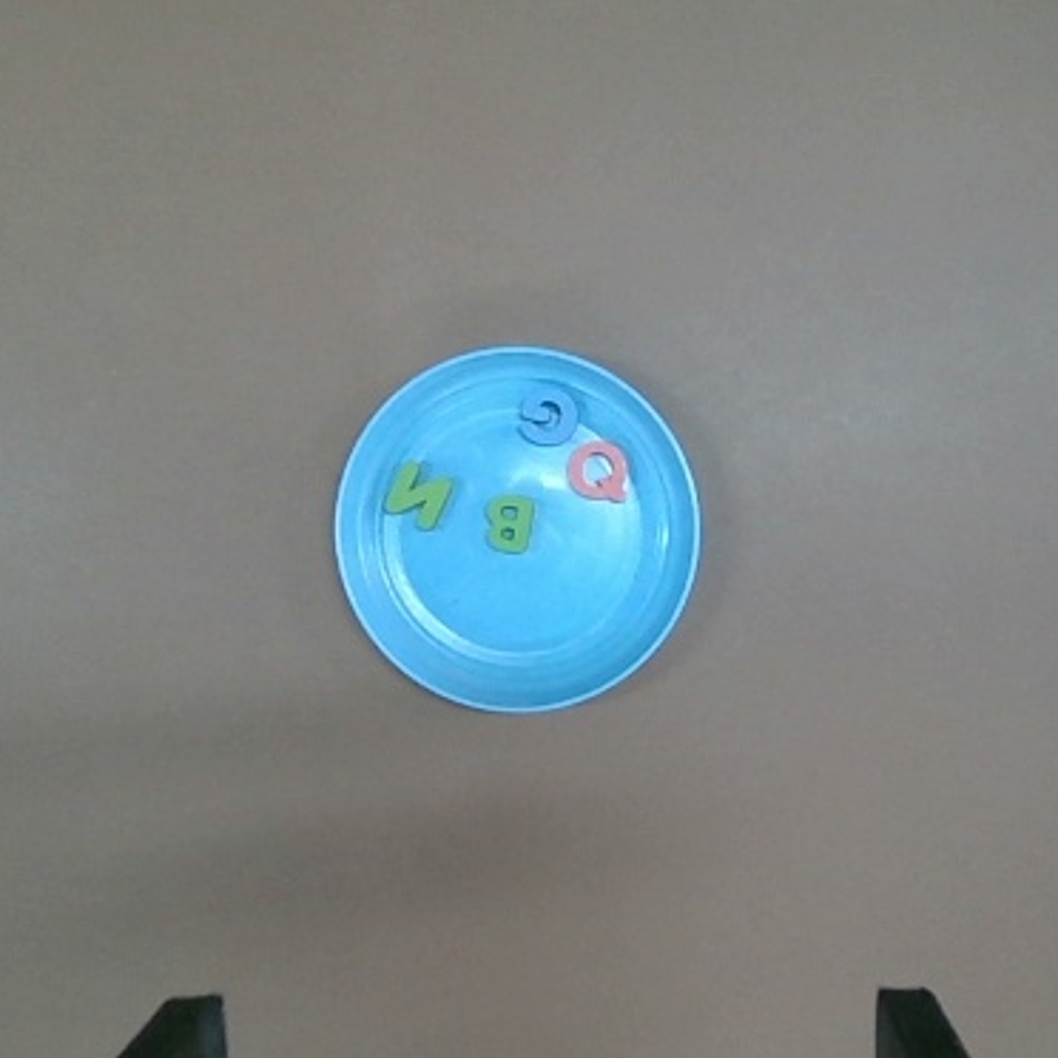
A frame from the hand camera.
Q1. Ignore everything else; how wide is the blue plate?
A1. Roughly 7.7in.

